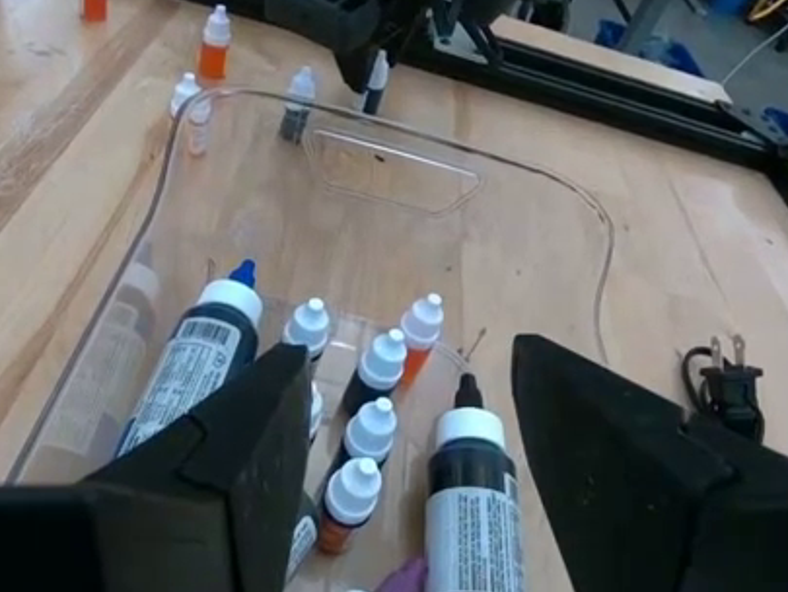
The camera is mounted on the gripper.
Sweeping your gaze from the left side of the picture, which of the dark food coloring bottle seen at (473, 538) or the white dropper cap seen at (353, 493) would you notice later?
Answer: The dark food coloring bottle.
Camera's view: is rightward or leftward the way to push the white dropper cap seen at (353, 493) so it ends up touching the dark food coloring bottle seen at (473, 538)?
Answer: Rightward.
